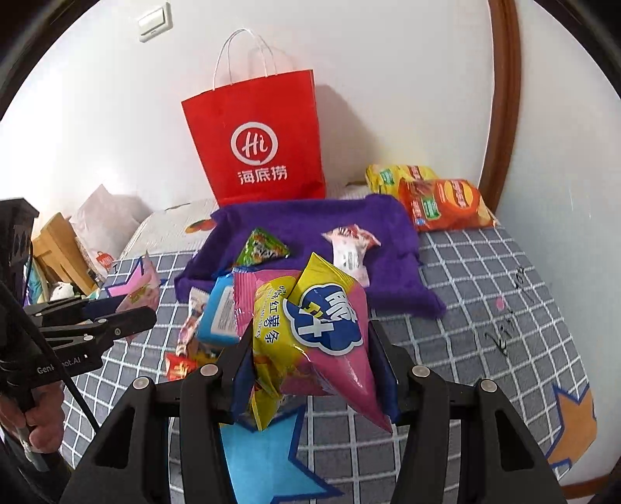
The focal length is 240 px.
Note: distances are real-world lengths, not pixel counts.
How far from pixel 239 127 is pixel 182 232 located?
27.1 centimetres

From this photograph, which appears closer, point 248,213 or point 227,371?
point 227,371

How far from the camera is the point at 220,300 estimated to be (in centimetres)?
26.3

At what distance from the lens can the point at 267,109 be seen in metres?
0.324

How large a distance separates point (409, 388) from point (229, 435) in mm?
233

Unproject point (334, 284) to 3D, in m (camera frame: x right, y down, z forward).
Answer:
(0.009, 0.010, 0.108)

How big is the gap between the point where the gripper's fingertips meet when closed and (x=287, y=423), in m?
0.159

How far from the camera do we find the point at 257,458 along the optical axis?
0.592 feet

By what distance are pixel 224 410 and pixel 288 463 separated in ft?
0.632

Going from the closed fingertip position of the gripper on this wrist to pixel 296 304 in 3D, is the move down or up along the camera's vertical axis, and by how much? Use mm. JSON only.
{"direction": "up", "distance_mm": 20}

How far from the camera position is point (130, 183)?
19.99 inches

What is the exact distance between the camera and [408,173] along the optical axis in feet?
1.485

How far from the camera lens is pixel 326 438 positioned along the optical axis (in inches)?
7.67

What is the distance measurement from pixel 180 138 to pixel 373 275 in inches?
20.86

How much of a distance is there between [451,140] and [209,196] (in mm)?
647

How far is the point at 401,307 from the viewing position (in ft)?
0.941

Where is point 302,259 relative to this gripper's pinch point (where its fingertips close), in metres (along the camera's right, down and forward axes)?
(-0.020, -0.042, 0.243)

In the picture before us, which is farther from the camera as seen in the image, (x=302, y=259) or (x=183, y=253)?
(x=183, y=253)

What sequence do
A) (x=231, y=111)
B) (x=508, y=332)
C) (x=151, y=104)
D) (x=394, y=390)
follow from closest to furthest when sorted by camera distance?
(x=394, y=390) < (x=508, y=332) < (x=231, y=111) < (x=151, y=104)

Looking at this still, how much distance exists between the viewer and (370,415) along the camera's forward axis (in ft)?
0.257

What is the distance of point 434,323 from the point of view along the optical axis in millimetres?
274

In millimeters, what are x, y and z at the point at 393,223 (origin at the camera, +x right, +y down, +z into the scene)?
(131, -68, 381)

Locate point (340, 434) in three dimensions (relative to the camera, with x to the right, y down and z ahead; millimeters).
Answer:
(25, 174, 196)

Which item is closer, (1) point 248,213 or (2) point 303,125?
(2) point 303,125

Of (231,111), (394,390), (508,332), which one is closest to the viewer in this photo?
(394,390)

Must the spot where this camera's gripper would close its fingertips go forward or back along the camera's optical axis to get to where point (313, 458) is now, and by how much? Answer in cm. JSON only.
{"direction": "forward", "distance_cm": 5.0}

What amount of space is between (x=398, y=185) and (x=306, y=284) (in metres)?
0.408
